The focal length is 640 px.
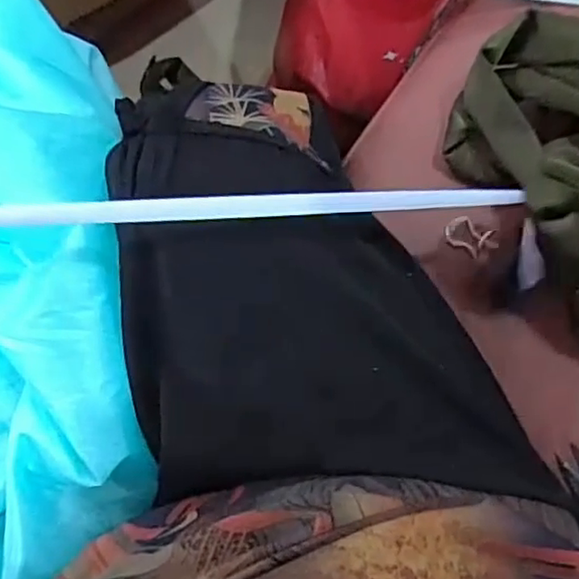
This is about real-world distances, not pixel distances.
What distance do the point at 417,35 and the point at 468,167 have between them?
14.7 cm

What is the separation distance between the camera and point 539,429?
424 millimetres

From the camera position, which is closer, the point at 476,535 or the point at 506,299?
the point at 476,535

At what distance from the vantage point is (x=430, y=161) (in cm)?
42.7

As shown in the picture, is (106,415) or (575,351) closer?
(106,415)

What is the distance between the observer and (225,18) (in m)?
0.900

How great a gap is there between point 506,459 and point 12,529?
28.6 centimetres

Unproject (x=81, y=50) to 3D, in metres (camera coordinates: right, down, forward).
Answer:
(-0.148, -0.170, 0.476)

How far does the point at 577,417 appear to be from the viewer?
0.415 metres

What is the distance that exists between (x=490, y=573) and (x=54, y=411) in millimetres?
256

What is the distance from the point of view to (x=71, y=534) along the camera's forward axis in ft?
1.286

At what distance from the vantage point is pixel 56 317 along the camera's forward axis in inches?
14.02

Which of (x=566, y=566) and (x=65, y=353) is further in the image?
(x=65, y=353)

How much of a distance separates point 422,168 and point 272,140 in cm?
12.8

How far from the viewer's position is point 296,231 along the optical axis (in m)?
0.335

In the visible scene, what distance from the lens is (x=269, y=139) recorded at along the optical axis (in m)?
0.343

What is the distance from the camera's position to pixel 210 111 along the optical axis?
342mm

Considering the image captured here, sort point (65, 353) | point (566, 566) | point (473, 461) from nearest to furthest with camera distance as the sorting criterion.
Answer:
point (566, 566), point (473, 461), point (65, 353)

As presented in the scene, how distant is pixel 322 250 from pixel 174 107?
105mm

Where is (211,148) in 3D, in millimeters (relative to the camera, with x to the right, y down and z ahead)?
(-40, -71, 335)

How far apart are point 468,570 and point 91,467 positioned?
0.223 m

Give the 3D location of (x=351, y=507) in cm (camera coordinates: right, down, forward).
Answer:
(2.7, 9.3, 26.8)

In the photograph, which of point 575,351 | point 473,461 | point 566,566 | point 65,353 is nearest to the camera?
point 566,566
